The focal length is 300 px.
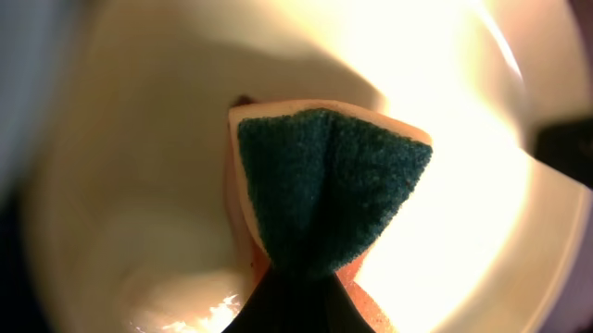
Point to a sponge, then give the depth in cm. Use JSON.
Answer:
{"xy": [323, 185], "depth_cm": 8.3}

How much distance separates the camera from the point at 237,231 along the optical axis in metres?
0.102

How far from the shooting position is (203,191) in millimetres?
95

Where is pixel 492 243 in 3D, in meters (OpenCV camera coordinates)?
(0.094, 0.037, 0.145)

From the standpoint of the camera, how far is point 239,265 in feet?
0.340

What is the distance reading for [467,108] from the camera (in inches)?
4.89

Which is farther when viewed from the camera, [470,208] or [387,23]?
[470,208]

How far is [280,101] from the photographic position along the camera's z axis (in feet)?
0.319

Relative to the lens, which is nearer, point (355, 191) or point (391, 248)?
point (355, 191)

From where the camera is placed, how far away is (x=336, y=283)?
75 mm

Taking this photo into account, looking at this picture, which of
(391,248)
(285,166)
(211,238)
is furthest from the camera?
(391,248)

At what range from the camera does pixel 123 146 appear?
0.274ft

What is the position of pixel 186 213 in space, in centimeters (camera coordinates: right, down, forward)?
(-3.6, 1.5, 9.5)

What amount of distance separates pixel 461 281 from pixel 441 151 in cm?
6.8

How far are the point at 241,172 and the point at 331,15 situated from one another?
59mm

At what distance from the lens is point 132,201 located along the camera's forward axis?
88mm

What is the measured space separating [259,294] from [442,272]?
0.106 m

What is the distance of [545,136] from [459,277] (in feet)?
0.243
